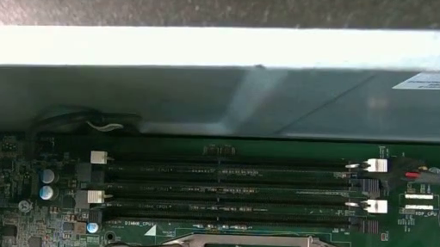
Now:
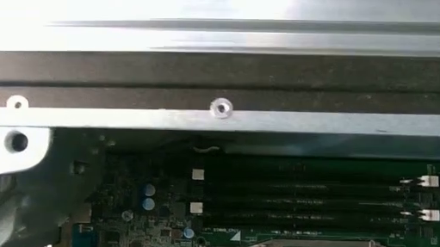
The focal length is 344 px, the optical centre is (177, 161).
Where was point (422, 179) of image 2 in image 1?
[368, 163]
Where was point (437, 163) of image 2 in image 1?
[391, 144]
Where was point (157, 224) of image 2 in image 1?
[60, 216]
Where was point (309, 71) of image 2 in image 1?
moved
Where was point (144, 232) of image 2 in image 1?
[45, 226]
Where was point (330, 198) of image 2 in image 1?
[262, 186]
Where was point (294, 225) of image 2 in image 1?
[218, 217]
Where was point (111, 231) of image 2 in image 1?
[7, 225]
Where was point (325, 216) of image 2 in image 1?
[255, 207]
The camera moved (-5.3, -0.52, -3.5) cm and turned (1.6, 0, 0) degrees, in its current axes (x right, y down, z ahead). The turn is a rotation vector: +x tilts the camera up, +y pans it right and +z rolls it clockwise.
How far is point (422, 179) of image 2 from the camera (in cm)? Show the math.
In image 1: (368, 163)
Lens distortion: small
With the camera's turn undone = (368, 163) rotated by (-1.6, 0, 0) degrees = (368, 173)
Parallax in x = 368 − 422 = -54 px
Pixels from centre = 368 − 177 = 191 px
Depth = (focal length × move right − pixels from centre × move ahead) ÷ parallax = (344 × (-5.3) − 191 × (-3.5)) ÷ (-54) = (-1823.2 − (-668.5)) ÷ (-54) = -1154.7 ÷ (-54) = 21.4 cm
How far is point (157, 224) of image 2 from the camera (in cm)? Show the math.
In image 1: (60, 216)
Lens distortion: small
With the camera's turn undone = (60, 216) rotated by (-1.6, 0, 0) degrees = (59, 226)
Parallax in x = 59 − 157 = -98 px
Pixels from centre = 59 − 177 = -118 px
Depth = (focal length × move right − pixels from centre × move ahead) ÷ parallax = (344 × (-5.3) − (-118) × (-3.5)) ÷ (-98) = (-1823.2 − 413) ÷ (-98) = -2236.2 ÷ (-98) = 22.8 cm
